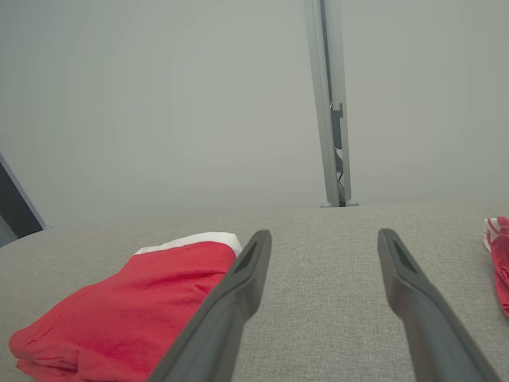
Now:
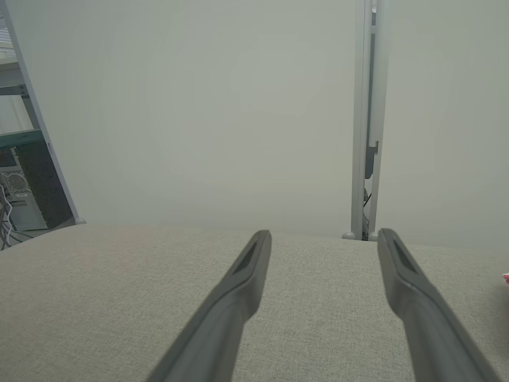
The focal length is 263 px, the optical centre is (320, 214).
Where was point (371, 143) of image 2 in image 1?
[335, 107]
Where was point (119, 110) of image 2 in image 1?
[63, 105]
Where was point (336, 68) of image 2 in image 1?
[287, 28]
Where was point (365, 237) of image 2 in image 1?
[342, 203]
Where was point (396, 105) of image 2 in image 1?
[355, 62]
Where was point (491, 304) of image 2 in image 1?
[459, 249]
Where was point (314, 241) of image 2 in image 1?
[282, 214]
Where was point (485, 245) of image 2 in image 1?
[461, 198]
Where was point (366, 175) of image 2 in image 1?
[335, 143]
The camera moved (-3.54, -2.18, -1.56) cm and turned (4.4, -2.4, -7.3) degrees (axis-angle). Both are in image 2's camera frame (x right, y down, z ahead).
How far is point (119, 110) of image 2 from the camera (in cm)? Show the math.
Same point in image 1: (63, 105)
Lens distortion: too large to triangulate
Estimated depth ≈ 70.5 cm
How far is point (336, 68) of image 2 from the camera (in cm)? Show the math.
Same point in image 1: (287, 28)
Lens distortion: small
Corrected for the turn = (287, 28) rotated by (-4.4, 2.4, 7.3) degrees = (321, 55)
Shift in x = 321 - 336 = -15 px
Pixels from centre = 321 - 320 = 1 px
Depth = (focal length × move right - pixels from centre × move ahead) / shift = (263 × (-3.54) - 1 × (-1.56)) / (-15) = (-931.02 - (-1.56)) / (-15) = -929.46 / (-15) = 62.0 cm
